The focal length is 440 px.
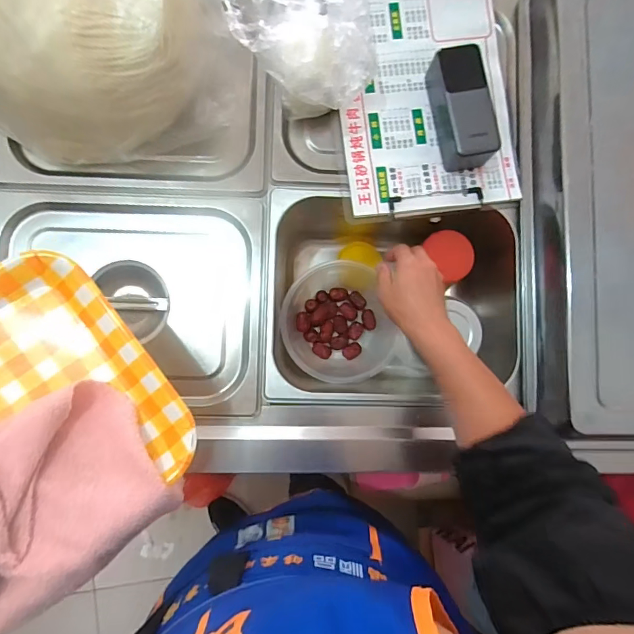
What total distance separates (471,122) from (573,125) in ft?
0.387

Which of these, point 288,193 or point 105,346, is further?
point 288,193

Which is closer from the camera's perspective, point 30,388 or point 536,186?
point 30,388

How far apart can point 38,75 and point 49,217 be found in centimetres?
17.1

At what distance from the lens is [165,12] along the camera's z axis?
0.422m

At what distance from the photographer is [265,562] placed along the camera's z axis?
42.5cm

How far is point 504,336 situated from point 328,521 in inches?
13.37

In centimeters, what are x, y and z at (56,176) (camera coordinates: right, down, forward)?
(-32.2, -17.3, 54.8)

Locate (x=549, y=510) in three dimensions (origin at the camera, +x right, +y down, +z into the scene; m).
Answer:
(0.163, 0.135, 0.310)

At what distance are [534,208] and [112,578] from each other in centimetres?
136.4

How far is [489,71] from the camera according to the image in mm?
560

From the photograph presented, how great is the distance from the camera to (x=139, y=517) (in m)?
0.379

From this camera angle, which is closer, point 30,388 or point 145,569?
point 30,388

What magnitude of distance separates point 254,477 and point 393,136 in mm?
1071

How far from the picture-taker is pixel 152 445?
410 mm

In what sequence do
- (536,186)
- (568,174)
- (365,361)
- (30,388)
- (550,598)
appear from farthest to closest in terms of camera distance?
(365,361)
(536,186)
(568,174)
(30,388)
(550,598)

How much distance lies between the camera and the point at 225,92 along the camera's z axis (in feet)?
1.813

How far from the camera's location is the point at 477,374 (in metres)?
0.435

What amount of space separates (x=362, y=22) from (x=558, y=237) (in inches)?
13.44

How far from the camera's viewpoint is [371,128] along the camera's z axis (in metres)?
0.552

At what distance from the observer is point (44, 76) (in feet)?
1.403

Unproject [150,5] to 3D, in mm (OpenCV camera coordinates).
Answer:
(-155, -289, 412)

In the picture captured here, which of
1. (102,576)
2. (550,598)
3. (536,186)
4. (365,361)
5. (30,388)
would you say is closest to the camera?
(550,598)
